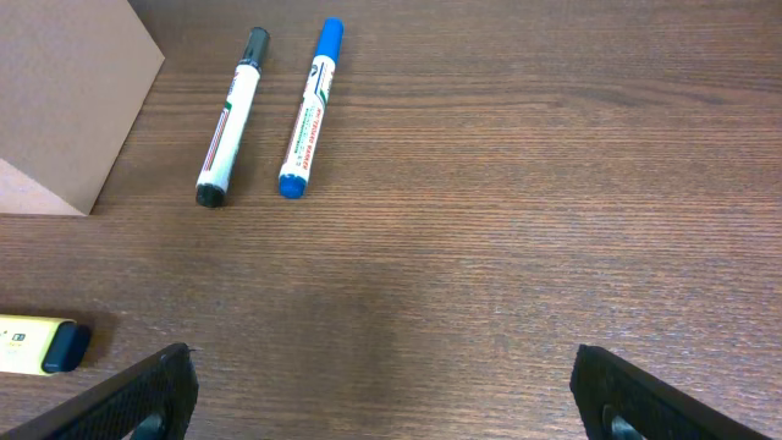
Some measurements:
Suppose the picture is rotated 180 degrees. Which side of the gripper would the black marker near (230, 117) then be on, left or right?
right
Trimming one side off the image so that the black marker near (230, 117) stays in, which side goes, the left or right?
right
